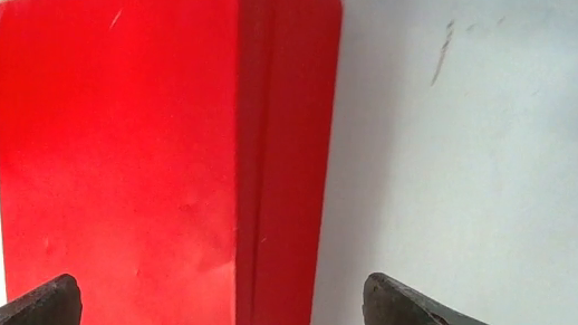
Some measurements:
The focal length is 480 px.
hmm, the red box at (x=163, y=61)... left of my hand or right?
left
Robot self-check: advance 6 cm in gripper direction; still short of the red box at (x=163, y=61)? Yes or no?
yes
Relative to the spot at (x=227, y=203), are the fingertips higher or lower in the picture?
lower
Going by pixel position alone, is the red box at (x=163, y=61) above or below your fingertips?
above
